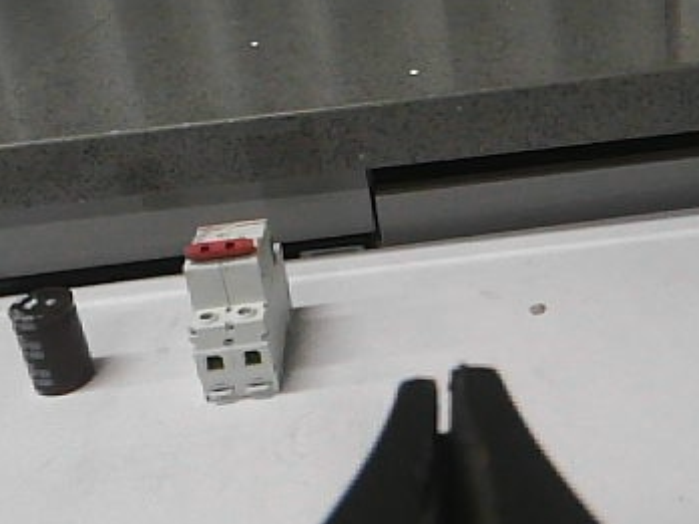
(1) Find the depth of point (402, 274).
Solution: 22.4 inches.
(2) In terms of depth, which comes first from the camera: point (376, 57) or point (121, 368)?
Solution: Point (121, 368).
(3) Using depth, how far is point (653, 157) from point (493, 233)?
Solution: 4.2 inches.
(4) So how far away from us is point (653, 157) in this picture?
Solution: 22.7 inches.
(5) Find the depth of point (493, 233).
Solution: 23.7 inches.
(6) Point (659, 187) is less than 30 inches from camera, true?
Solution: Yep.
